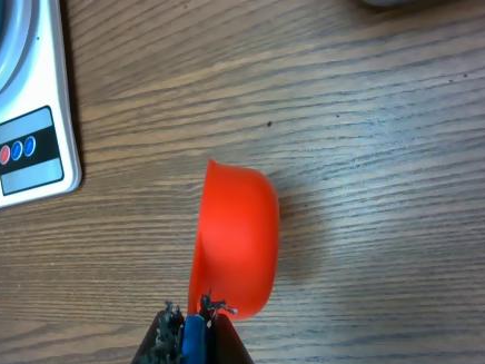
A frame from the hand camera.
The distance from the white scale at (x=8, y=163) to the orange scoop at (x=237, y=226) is 8.9 inches.
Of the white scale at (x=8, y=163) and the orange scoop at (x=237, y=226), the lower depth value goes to the orange scoop.
